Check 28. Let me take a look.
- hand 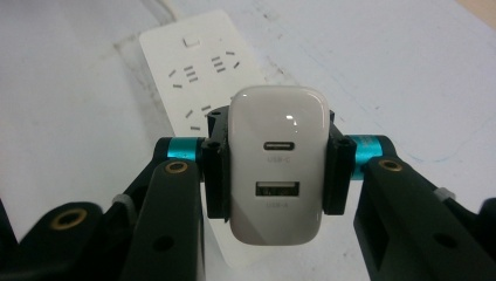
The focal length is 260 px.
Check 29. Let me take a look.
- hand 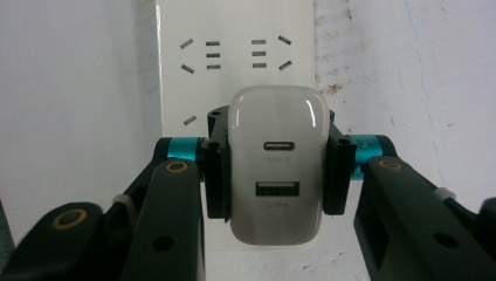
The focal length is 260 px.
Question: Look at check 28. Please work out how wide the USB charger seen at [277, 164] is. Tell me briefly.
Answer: Maybe 3.4 cm.

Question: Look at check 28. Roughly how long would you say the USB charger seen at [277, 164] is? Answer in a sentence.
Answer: That's around 6.1 cm.

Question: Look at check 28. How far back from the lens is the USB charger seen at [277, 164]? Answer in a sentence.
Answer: Its depth is about 9.2 cm.

